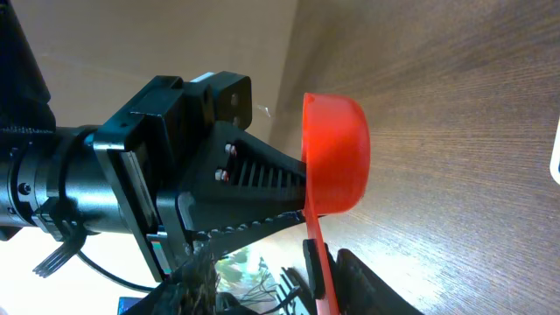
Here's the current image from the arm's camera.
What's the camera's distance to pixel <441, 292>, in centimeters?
24.0 centimeters

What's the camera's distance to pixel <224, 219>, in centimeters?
12.9 centimeters

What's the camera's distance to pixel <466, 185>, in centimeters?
23.6 centimeters

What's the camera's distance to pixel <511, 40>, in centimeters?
22.3 centimeters

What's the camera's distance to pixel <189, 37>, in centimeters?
81.0 centimeters

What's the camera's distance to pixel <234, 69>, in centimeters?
84.8 centimeters

